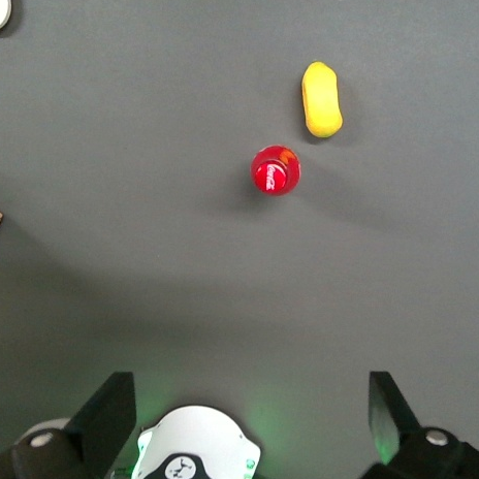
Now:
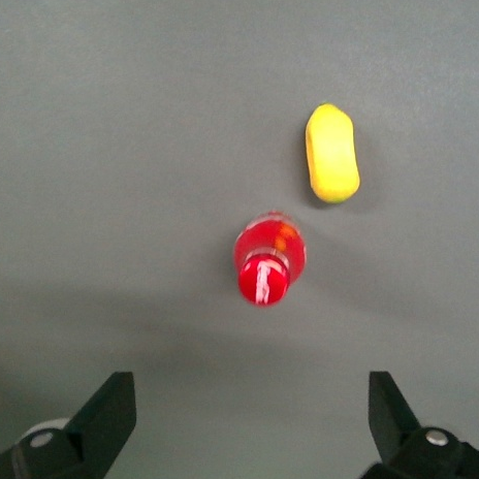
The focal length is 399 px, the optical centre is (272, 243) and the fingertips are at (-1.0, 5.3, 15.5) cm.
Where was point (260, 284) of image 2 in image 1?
[269, 177]
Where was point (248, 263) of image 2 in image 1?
[259, 167]
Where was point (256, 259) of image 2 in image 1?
[266, 163]
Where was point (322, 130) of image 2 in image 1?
[313, 81]
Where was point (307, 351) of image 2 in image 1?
[304, 253]
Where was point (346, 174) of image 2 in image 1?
[331, 114]
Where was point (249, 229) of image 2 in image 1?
[260, 152]
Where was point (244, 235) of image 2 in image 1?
[256, 155]
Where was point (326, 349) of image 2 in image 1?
[319, 251]
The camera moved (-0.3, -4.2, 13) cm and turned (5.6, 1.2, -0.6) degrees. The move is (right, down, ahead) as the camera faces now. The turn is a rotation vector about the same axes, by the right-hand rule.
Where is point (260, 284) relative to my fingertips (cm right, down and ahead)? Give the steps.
In image 1: (269, 177)
Lens distortion: small
With the camera's turn undone = (269, 177) rotated by (-5.6, -1.2, 0.6) degrees = (261, 216)
Shift in y = 216 − 284 = -68 px
Pixels from centre = 216 − 243 = -27 px
Depth = (focal length × move down − pixels from centre × move ahead) ÷ shift = (399 × (-4.2) − (-27) × 13) ÷ (-68) = (-1675.8 − (-351)) ÷ (-68) = -1324.8 ÷ (-68) = 19.5 cm
Right of the camera = (x − centre x) × depth ÷ focal length = (260 − 272) × 19.5 ÷ 399 = -0.6 cm
Down from the camera = (y − centre y) × depth ÷ focal length = (284 − 243) × 19.5 ÷ 399 = 2.0 cm
Offset = (right, down, depth) − fingertips = (-0.6, 2.0, 19.5) − (-1.0, 5.3, 15.5) = (0.4, -3.3, 4.0) cm
Between the fingers? no
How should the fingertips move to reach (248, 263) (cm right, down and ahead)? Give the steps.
In image 1: (259, 167)
Lens distortion: small
With the camera's turn undone = (259, 167) rotated by (-5.6, -1.2, 0.6) degrees = (251, 207)
Shift in y = 207 − 263 = -56 px
Pixels from centre = 207 − 243 = -36 px
Depth = (focal length × move down − pixels from centre × move ahead) ÷ shift = (399 × (-4.2) − (-36) × 13) ÷ (-56) = (-1675.8 − (-468)) ÷ (-56) = -1207.8 ÷ (-56) = 21.6 cm
Right of the camera = (x − centre x) × depth ÷ focal length = (248 − 272) × 21.6 ÷ 399 = -1.3 cm
Down from the camera = (y − centre y) × depth ÷ focal length = (263 − 243) × 21.6 ÷ 399 = 1.1 cm
Offset = (right, down, depth) − fingertips = (-1.3, 1.1, 21.6) − (-1.0, 5.3, 15.5) = (-0.3, -4.2, 6.1) cm
Between the fingers? no
